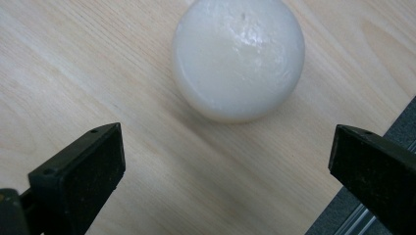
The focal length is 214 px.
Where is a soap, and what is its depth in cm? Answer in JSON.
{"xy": [238, 59], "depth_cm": 9.6}
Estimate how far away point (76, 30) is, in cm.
12.9
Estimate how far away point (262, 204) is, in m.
0.140
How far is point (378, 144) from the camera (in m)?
0.070
